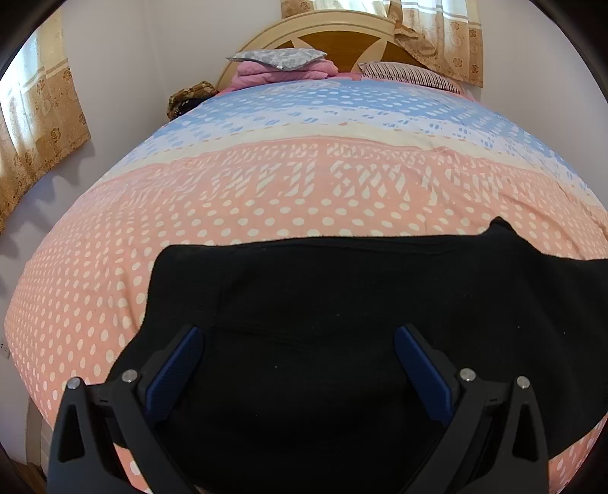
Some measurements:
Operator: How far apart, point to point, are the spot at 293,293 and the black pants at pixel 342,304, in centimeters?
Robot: 2.4 cm
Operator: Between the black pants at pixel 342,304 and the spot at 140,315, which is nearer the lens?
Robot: the black pants at pixel 342,304
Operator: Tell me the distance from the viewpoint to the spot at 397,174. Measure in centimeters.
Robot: 22.1 cm
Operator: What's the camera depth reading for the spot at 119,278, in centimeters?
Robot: 15.6 cm
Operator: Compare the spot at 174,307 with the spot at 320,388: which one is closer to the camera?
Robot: the spot at 320,388
